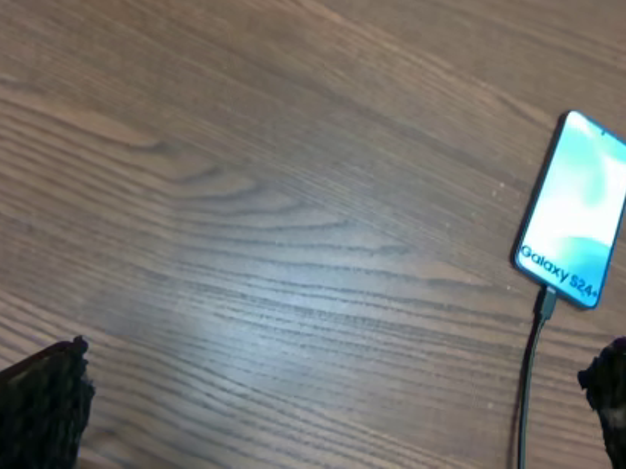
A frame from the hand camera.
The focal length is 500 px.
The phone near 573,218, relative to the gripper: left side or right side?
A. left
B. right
B
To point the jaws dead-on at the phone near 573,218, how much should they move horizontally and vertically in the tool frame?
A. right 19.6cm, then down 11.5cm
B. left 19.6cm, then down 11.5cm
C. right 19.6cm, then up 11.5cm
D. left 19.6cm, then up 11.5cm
A
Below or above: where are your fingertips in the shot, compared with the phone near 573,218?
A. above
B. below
B
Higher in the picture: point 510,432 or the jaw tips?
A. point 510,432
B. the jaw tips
B
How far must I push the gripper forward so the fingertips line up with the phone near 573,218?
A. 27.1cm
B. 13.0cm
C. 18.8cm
A
